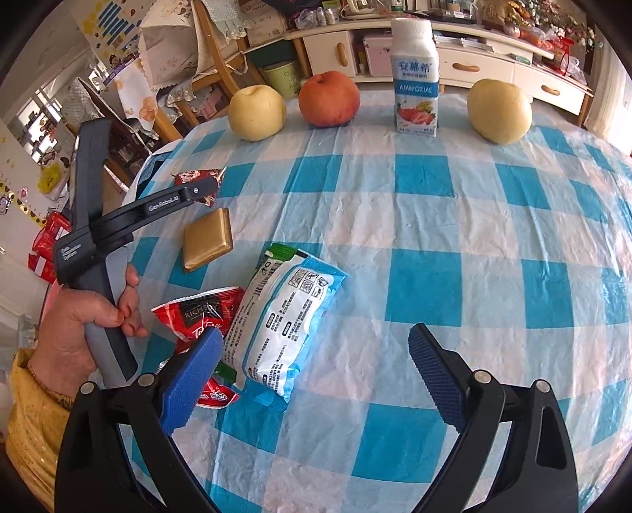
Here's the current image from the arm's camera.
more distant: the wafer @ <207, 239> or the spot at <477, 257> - The wafer @ <207, 239>.
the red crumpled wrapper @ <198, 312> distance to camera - 16.5 centimeters.
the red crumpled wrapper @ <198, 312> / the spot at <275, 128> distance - 24.7 centimeters.
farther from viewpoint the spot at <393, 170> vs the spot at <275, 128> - The spot at <275, 128>.
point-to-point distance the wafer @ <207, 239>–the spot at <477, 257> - 24.3 centimeters.
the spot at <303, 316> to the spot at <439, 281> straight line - 9.9 centimeters.
